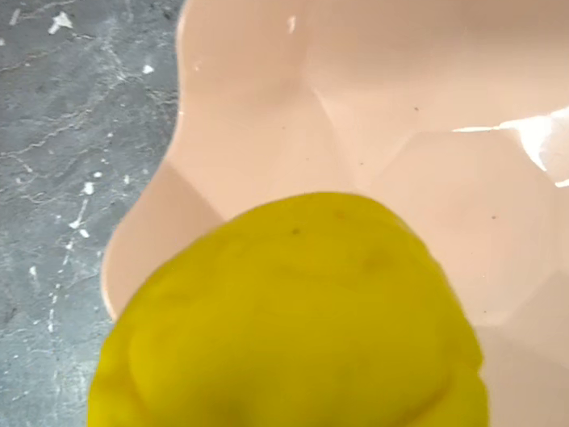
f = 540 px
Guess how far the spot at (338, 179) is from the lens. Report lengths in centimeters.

22.6

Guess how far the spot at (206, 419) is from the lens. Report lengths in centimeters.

7.8

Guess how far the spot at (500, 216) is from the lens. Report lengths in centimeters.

22.5

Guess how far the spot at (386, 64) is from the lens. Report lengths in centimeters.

20.7

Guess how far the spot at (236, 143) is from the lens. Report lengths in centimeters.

20.2

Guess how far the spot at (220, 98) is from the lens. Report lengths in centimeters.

19.0

